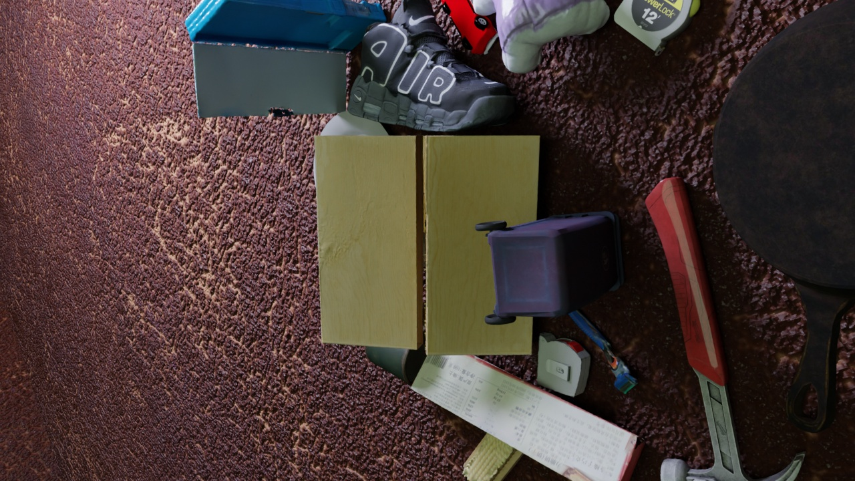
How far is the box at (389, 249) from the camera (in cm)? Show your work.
Endpoints: (316, 217), (536, 217)
Actual span ≈ 25.3 cm
Span in pixels = 536 − 316 = 220 px
Focal length ≈ 610 px
Distance from the camera = focal length × actual span ÷ span in pixels = 610 × 25.3 ÷ 220 = 70.2 cm
